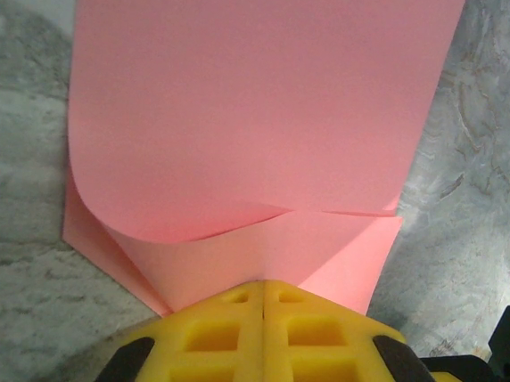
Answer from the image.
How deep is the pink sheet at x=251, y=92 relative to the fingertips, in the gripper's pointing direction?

0.8cm

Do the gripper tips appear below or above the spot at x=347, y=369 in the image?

Above

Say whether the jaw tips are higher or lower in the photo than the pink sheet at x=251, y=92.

Lower

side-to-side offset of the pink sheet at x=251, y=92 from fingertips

0.2cm to the left

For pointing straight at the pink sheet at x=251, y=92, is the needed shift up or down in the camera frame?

Up

